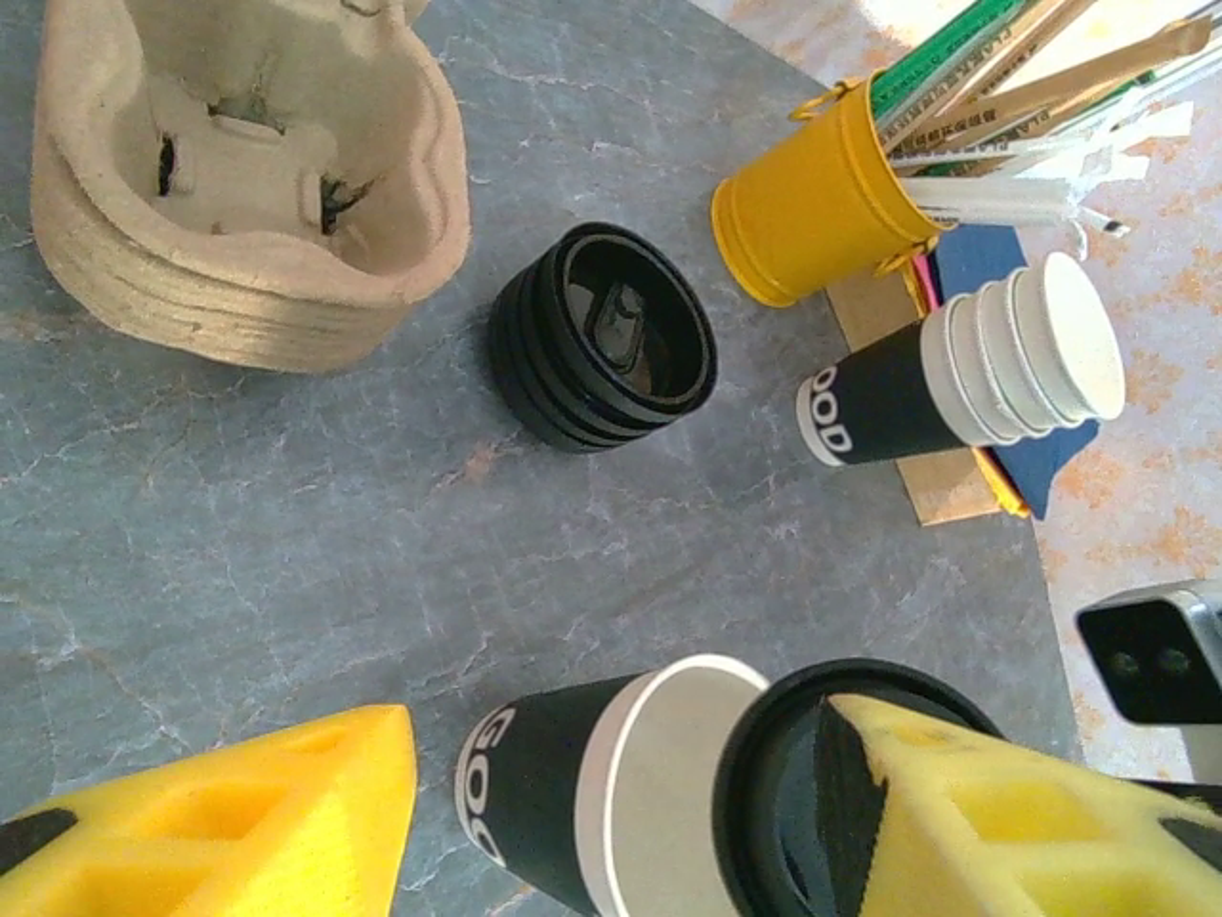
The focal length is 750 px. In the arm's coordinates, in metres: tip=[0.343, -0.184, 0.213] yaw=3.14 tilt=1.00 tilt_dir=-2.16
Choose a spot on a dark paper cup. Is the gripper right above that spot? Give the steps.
Dark paper cup: pixel (583, 784)
Going straight down, the gripper lands at: (209, 725)
Error right in the image ≈ 0.076 m
Error up in the image ≈ -0.016 m
Image right, in the arm's axes = (cos(yaw), sin(yaw)) = (cos(3.14), sin(3.14)) = (-1.000, 0.002)
Image up, in the arm's axes = (-sin(yaw), cos(yaw)) = (-0.002, -1.000)
Move = error right * image right + error up * image up = 0.076 * (-1.000, 0.002) + (-0.016) * (-0.002, -1.000) = (-0.076, 0.016) m
Goal = tip + move = (0.343, -0.184) + (-0.076, 0.016) = (0.267, -0.168) m
Length of the move = sqrt((-0.076)^2 + 0.016^2) = 0.078 m
Lined up (within 0.02 m)? 0.078 >= 0.02, so no
